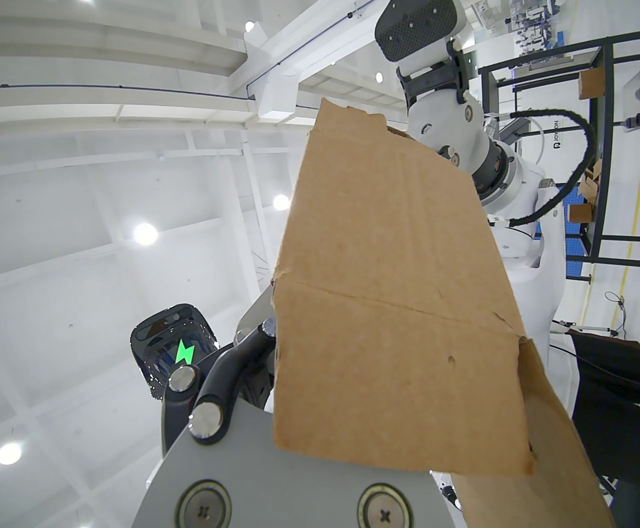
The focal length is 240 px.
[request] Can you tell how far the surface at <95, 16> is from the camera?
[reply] 191 centimetres
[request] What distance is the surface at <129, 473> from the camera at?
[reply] 253 centimetres
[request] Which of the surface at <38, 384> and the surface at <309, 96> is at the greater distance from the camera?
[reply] The surface at <309, 96>
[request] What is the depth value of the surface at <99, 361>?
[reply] 240 centimetres
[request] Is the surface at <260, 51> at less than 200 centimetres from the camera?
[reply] No
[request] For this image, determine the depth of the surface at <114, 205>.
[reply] 238 centimetres
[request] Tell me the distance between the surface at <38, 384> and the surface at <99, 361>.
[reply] 54 centimetres
